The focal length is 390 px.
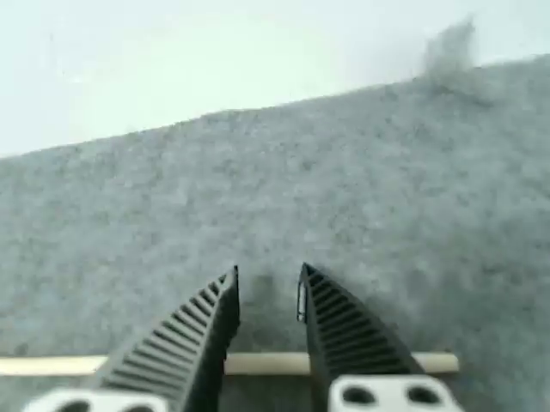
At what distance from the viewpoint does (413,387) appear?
2.82 inches

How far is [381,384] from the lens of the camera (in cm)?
7.2

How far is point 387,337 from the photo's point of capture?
86 mm

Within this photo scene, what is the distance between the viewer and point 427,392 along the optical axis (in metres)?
0.07

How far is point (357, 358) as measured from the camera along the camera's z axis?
8.2 cm

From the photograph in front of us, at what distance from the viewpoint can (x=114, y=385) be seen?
0.07 meters

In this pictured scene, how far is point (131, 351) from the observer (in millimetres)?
82
